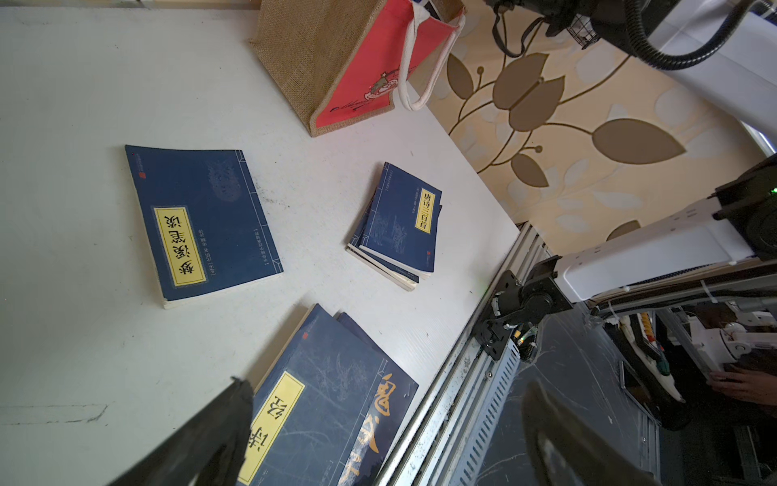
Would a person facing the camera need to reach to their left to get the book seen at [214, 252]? no
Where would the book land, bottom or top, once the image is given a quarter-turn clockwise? top
